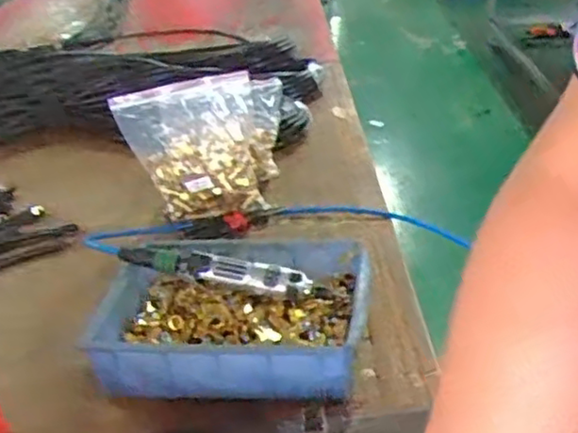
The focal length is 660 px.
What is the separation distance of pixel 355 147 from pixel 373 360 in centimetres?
70.1

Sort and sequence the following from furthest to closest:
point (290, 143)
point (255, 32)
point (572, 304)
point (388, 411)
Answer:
point (255, 32) → point (290, 143) → point (388, 411) → point (572, 304)

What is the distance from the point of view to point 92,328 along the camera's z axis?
83.3 centimetres

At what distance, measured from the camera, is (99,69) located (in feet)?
4.665

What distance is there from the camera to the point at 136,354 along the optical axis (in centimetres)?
69.6

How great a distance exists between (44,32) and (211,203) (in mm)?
2031

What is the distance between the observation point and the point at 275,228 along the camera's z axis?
3.376ft

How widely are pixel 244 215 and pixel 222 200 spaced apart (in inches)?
1.86

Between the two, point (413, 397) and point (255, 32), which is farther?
point (255, 32)

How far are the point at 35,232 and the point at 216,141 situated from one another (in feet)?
1.110

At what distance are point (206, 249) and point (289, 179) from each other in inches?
20.82

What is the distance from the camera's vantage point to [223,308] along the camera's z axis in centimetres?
79.9

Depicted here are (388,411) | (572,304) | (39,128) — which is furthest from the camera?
(39,128)

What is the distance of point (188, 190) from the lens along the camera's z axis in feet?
3.294

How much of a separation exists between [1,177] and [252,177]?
0.534m

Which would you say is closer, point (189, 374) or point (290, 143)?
point (189, 374)

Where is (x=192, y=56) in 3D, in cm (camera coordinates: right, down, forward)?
(-22.1, -36.8, 154.5)

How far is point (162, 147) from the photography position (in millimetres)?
990

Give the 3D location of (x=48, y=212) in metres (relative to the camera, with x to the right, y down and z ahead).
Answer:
(-0.398, -0.007, 1.125)

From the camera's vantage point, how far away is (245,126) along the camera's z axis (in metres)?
1.008

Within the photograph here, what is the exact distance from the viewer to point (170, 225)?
3.391 ft

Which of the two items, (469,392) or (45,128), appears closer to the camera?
(469,392)

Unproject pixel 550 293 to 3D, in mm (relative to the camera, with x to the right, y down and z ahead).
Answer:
(131, 39, 328)
